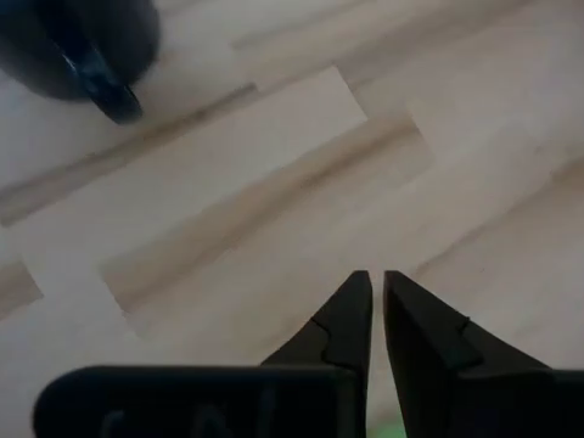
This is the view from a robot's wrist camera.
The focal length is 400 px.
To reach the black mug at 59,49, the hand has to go left.
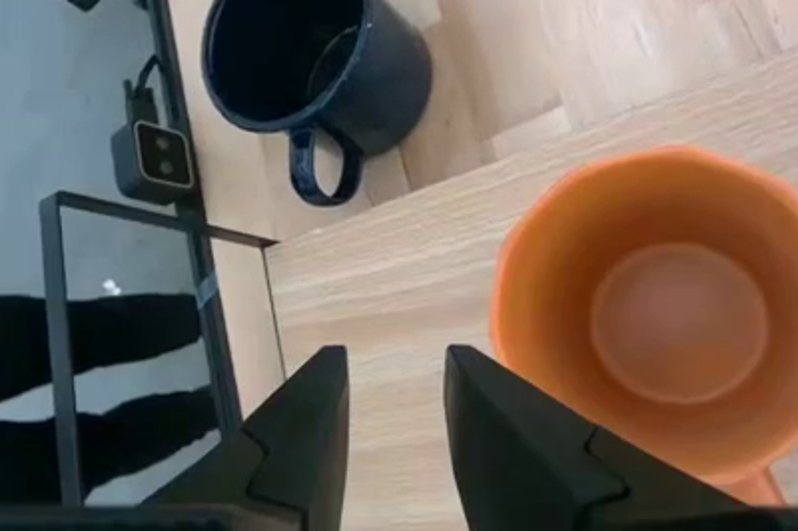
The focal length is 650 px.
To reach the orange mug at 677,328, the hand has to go right.
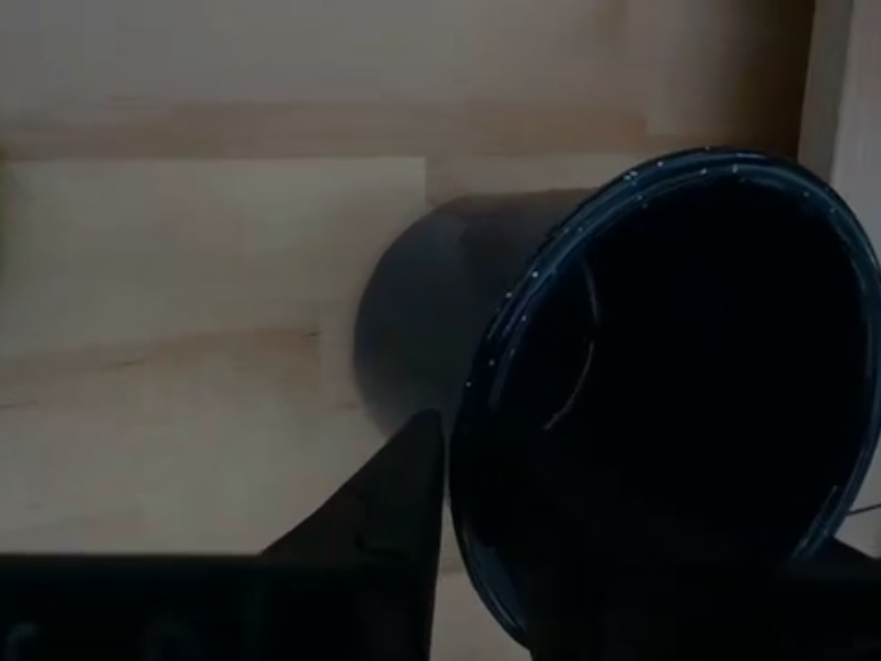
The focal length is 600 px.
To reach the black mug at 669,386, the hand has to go right.
